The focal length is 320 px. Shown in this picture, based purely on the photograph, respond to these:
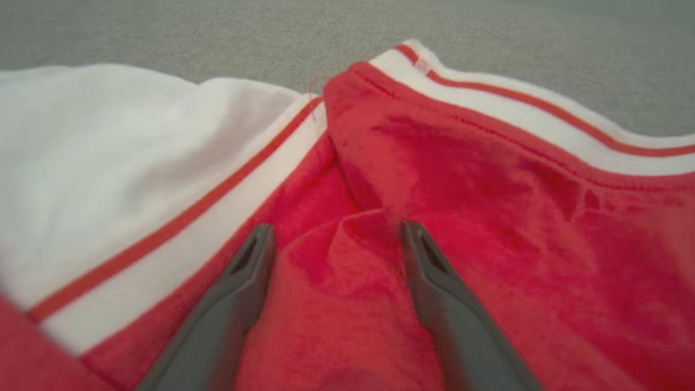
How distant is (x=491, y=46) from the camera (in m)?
0.191

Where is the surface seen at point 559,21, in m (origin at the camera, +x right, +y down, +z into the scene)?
(0.141, -0.115, 0.220)

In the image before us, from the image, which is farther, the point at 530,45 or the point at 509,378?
the point at 530,45

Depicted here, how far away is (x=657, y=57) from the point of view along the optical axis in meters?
0.197

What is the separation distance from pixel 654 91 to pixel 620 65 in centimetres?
2.5

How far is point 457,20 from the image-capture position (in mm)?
210

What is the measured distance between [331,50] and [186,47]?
0.277 ft

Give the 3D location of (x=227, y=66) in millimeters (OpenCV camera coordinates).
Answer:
(-65, -70, 170)

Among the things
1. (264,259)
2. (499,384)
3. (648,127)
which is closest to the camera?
(499,384)

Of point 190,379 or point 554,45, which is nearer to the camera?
point 190,379

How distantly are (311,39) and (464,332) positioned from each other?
0.575 ft

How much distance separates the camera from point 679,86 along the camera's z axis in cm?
17.8

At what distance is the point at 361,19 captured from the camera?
206 mm

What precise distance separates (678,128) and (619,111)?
0.089 feet

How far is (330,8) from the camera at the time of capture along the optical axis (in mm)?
215

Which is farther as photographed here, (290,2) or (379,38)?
(290,2)

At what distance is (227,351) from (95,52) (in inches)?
8.01

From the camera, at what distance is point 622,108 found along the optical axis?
0.160 meters

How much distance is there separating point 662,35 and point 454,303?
267mm

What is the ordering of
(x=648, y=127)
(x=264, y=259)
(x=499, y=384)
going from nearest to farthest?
(x=499, y=384), (x=264, y=259), (x=648, y=127)

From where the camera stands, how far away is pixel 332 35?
192 mm

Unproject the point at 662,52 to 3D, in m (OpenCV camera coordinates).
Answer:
(0.194, -0.088, 0.202)

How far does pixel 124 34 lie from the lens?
190 millimetres
